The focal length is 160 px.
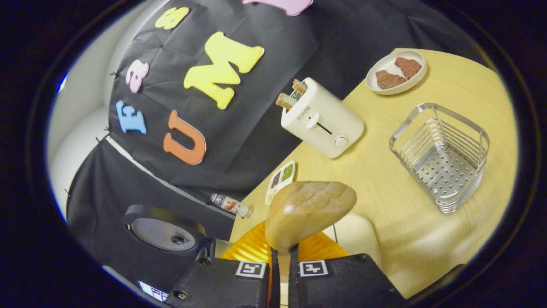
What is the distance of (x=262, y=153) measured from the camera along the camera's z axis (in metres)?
0.781

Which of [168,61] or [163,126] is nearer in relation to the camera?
[168,61]

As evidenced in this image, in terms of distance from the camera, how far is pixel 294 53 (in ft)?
1.630

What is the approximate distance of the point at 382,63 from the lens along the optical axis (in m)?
0.344

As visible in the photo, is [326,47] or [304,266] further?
[326,47]

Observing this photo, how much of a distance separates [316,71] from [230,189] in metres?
0.869

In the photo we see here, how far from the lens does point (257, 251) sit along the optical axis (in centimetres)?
8.3

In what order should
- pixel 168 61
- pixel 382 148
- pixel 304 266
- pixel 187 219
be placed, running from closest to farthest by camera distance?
pixel 304 266 < pixel 382 148 < pixel 187 219 < pixel 168 61

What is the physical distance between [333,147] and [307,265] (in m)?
0.314

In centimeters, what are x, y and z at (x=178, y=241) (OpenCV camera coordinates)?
(-28.5, 29.1, 33.6)

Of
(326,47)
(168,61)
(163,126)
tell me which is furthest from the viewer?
(163,126)

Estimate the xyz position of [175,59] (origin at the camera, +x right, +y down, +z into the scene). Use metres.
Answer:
(-0.525, -0.561, 0.566)

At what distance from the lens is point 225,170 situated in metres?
0.872

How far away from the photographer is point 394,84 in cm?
28.5

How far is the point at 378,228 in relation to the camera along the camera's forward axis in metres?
0.183

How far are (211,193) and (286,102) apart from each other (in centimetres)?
89.2

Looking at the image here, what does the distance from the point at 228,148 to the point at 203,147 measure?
0.159m

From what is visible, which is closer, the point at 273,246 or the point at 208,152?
the point at 273,246

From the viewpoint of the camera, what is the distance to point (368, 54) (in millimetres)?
431

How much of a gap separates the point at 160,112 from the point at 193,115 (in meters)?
0.257

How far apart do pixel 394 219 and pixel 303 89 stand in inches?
14.15

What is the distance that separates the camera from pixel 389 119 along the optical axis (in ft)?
0.940

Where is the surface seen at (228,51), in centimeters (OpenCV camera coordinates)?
(-20.2, -50.8, 53.0)
